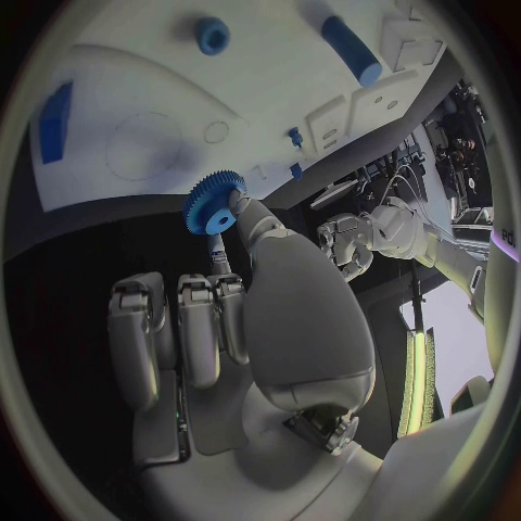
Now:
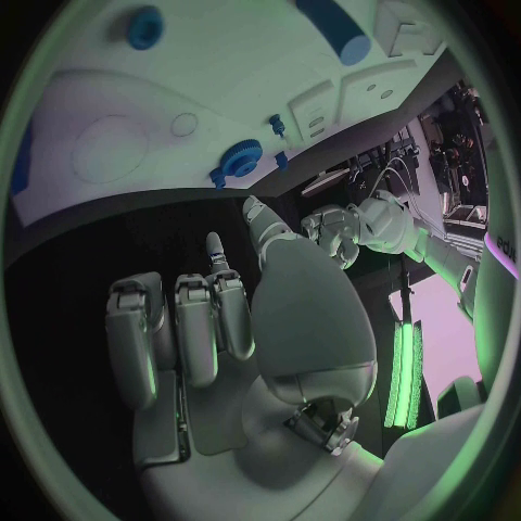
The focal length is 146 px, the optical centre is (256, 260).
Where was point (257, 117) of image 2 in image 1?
[279, 130]
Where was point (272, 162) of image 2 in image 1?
[288, 173]
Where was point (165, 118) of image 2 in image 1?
[201, 124]
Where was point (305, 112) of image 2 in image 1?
[320, 125]
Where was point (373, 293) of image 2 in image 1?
[387, 303]
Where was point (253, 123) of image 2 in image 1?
[275, 135]
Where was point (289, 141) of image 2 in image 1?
[304, 153]
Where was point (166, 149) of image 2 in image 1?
[197, 154]
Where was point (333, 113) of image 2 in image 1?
[345, 125]
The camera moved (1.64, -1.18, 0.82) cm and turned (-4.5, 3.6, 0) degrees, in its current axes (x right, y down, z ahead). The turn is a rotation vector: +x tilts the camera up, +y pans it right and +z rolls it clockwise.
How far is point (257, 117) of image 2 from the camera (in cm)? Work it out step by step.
In image 1: (279, 130)
Lens distortion: too large to triangulate
Depth ≈ 12.6 cm
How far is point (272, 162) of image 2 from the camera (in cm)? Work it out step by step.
In image 1: (288, 173)
Lens distortion: too large to triangulate
Depth ≈ 26.3 cm
